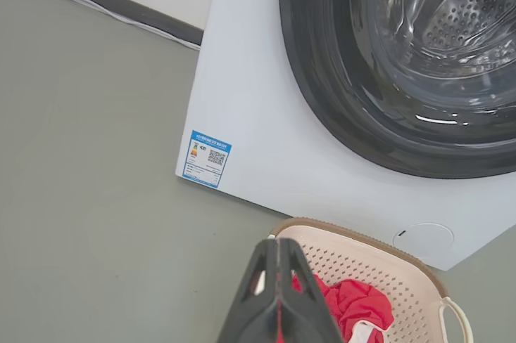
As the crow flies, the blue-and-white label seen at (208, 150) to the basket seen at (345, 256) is 29.5 cm.
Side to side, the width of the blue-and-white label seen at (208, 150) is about 6.8 cm.
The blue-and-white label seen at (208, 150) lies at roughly 59.4 cm from the camera.
